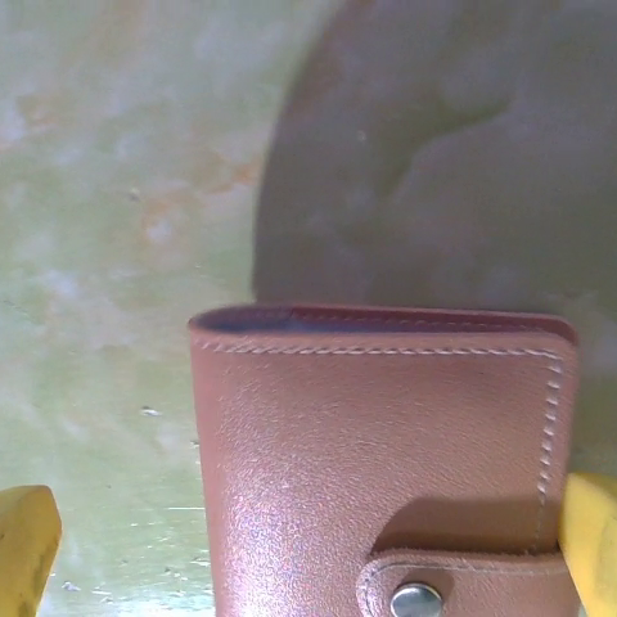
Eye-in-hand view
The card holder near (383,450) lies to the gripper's right.
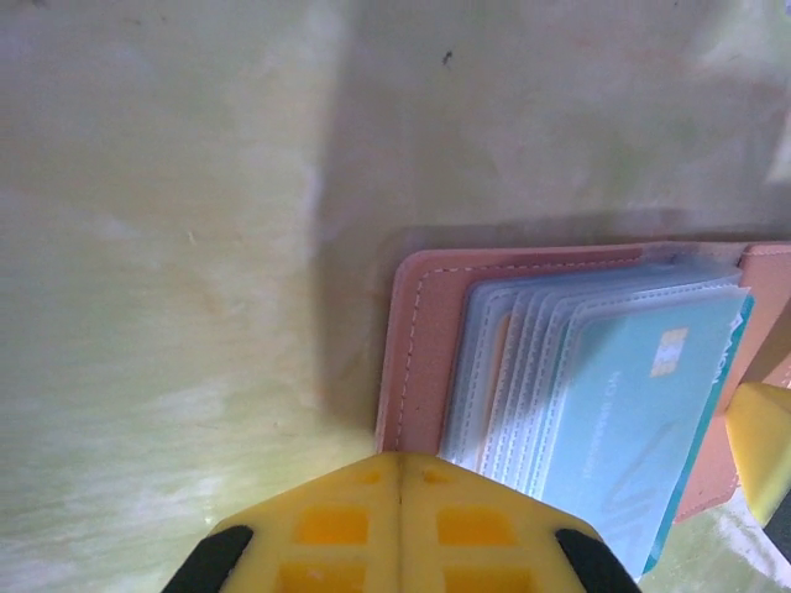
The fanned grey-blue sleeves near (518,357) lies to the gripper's right.
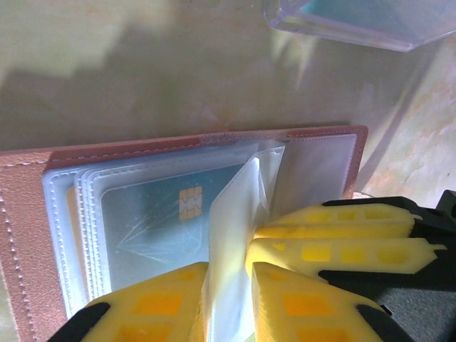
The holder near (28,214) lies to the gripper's left.
